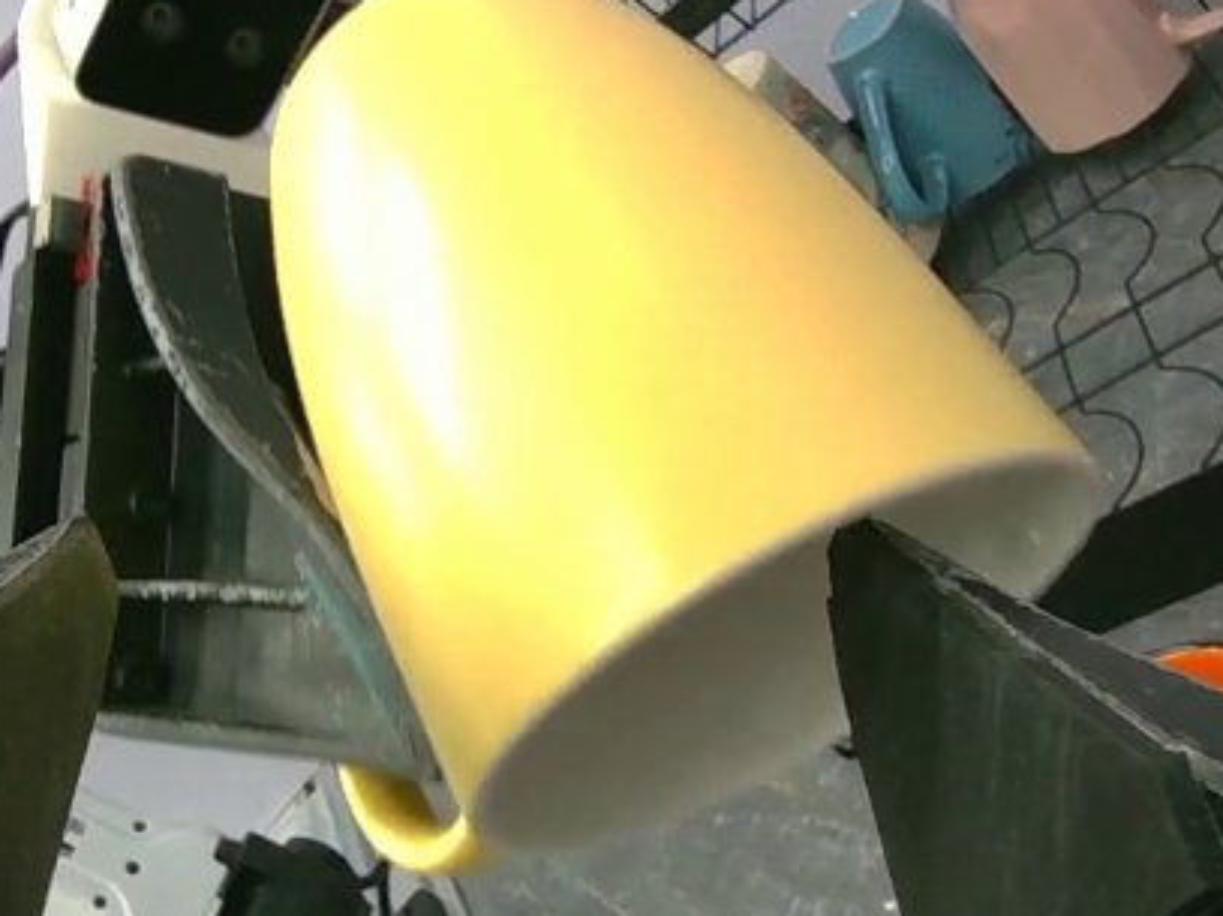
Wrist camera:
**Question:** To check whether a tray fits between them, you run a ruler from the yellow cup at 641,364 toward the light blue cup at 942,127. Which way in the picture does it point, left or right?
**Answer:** Right

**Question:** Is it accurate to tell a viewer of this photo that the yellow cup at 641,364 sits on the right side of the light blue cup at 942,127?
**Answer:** No

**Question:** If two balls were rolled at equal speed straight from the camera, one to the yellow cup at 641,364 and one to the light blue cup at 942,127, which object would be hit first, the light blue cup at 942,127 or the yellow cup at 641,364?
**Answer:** The yellow cup

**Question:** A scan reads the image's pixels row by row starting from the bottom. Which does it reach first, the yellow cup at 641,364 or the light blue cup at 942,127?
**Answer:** The yellow cup

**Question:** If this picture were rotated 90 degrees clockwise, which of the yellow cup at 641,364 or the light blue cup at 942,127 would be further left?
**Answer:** The yellow cup

